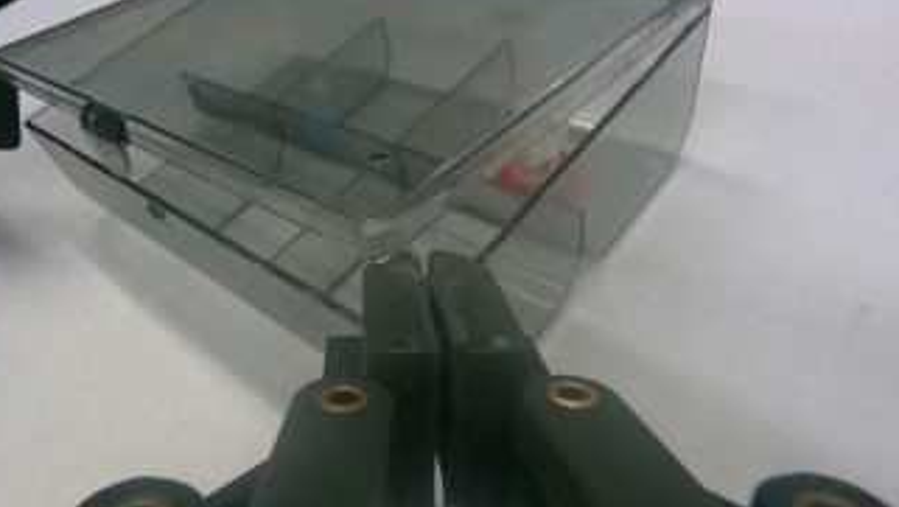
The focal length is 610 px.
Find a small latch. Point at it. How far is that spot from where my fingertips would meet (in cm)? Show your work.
Where the fingertips would meet: pixel (425, 354), depth: about 11.2 cm
Small latch: pixel (107, 124), depth: about 16.8 cm
Ahead = object depth - fingertip depth = 16.8 - 11.2 = 5.6 cm
Right of the fingertips: about -8.4 cm
Down from the fingertips: about -6.0 cm
Total distance = sqrt(ahead^2 + right^2 + down^2) = sqrt(5.6^2 + (-8.4)^2 + (-6.0)^2) = 11.7 cm
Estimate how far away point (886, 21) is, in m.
0.196
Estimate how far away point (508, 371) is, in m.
0.077
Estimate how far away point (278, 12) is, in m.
0.241
